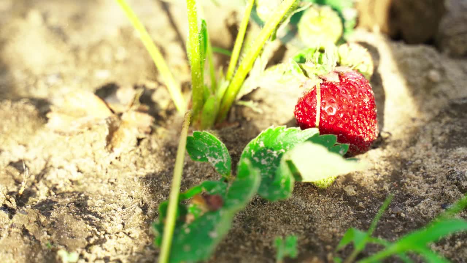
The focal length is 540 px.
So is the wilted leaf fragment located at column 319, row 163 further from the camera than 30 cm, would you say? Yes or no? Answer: No
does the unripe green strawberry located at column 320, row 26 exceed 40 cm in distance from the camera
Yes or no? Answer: No
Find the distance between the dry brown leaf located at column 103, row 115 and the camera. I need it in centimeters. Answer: 21.7
